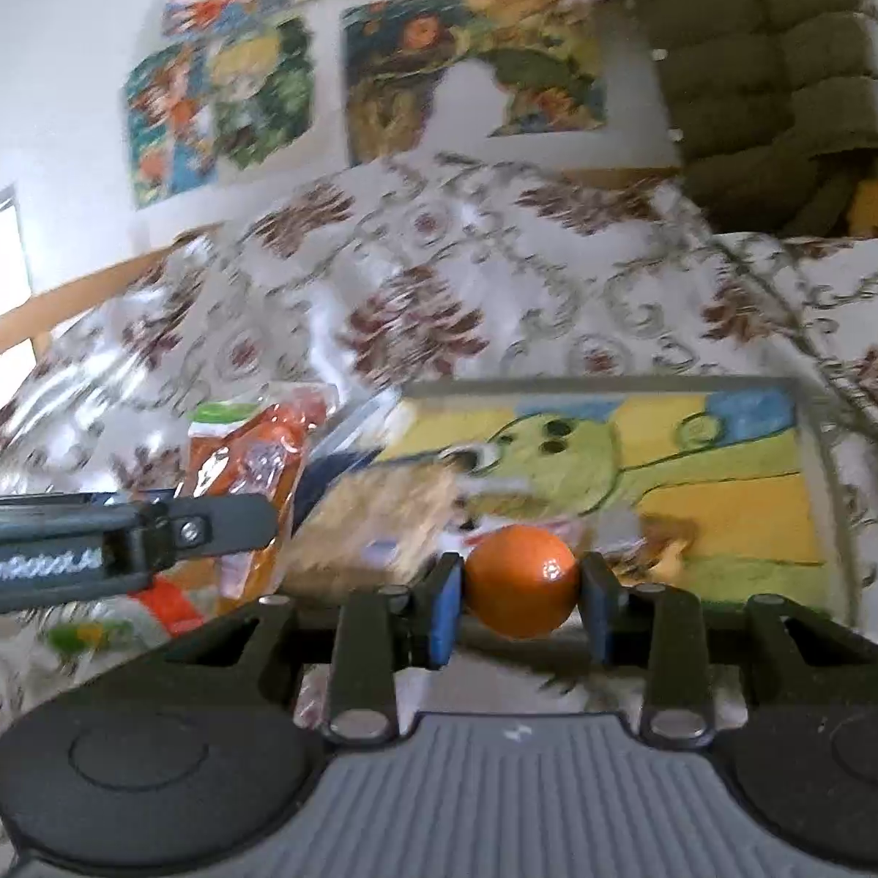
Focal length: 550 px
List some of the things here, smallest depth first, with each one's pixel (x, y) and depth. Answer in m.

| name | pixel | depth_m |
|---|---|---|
| clear plastic package | [375, 526] | 0.259 |
| rectangular cartoon tray | [723, 489] | 0.323 |
| colorful wall poster | [261, 80] | 0.872 |
| colorful wall poster | [170, 126] | 0.891 |

